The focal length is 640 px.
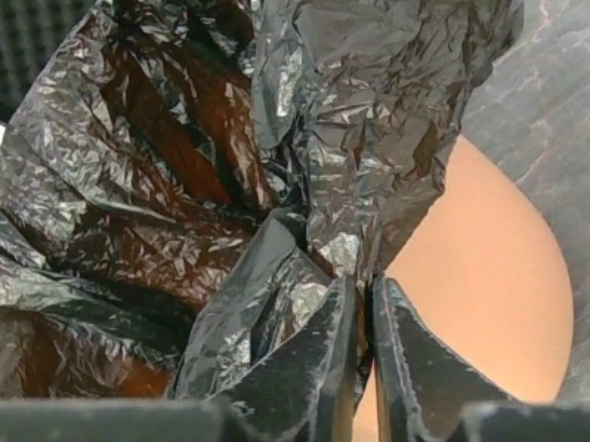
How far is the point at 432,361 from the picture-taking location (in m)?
0.093

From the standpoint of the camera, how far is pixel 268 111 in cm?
19.9

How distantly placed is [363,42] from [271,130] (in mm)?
38

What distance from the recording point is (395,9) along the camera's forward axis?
0.632 feet

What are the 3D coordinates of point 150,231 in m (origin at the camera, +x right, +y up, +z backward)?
(-0.070, -0.005, -0.326)

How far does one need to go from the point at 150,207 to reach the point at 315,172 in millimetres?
166

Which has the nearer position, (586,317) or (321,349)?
(321,349)

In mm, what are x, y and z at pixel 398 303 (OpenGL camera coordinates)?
(20, -16, -119)

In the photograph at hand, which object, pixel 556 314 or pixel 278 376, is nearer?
pixel 278 376

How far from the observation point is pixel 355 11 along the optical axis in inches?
7.66

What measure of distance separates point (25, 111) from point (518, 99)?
300 mm

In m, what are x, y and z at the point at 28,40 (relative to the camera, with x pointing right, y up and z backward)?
(-0.231, 0.159, -0.590)

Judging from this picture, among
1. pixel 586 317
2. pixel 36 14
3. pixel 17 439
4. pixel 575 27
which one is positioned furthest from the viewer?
pixel 36 14

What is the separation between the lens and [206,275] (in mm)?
335

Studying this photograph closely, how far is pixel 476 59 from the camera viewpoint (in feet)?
0.624

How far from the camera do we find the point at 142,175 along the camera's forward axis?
31.3 centimetres

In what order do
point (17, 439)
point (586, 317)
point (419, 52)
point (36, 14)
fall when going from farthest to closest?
point (36, 14) → point (586, 317) → point (419, 52) → point (17, 439)

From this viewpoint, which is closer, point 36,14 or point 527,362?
point 527,362

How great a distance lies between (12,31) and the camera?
0.581 metres

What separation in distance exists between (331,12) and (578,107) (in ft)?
0.847

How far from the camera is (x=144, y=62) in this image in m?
0.318

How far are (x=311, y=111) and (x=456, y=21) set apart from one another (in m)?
0.056

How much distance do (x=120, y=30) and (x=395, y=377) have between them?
0.261m
